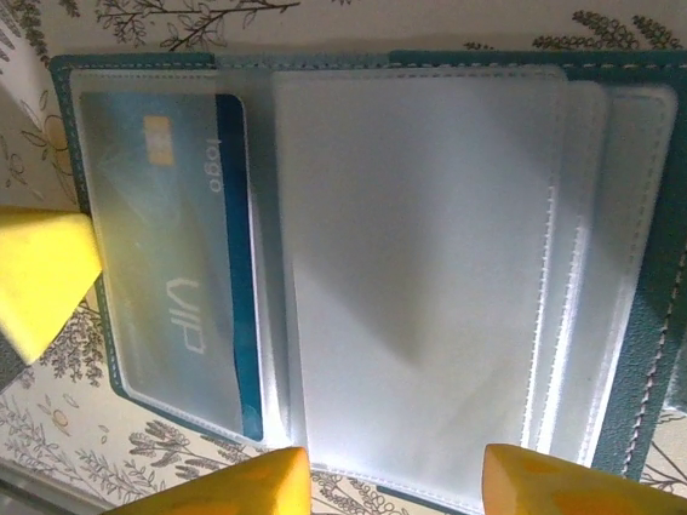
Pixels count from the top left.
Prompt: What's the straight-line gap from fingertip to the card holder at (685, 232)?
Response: The card holder at (685, 232) is 0.068 m away.

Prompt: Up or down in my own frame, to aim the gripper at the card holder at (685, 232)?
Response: Move the gripper up.

